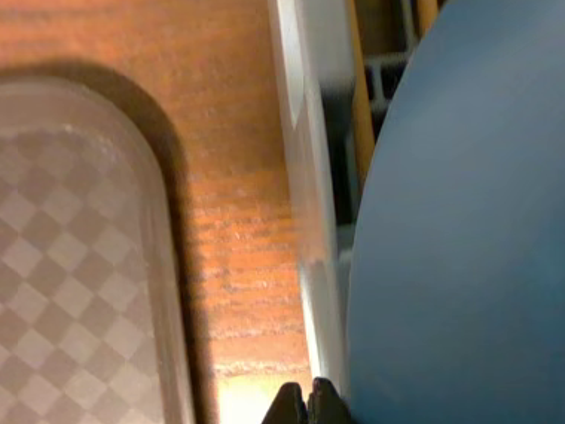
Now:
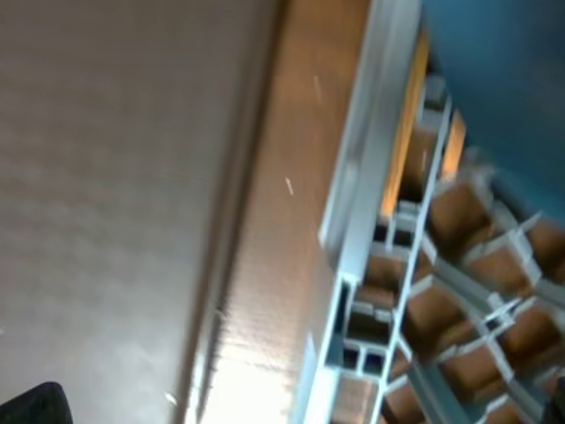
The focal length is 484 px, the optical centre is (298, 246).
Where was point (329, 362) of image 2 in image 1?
moved
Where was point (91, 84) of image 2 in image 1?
out of view
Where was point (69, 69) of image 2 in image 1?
out of view
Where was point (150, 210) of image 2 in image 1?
out of view
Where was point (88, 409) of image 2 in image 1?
out of view
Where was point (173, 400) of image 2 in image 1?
out of view
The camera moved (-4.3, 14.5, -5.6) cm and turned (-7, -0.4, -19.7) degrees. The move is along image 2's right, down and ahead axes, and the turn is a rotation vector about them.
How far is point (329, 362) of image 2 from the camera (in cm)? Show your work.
In image 1: it moved, so can't triangulate
Depth ≈ 16.9 cm
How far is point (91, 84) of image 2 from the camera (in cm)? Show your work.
In image 1: out of view, so can't triangulate
Depth ≈ 25.7 cm
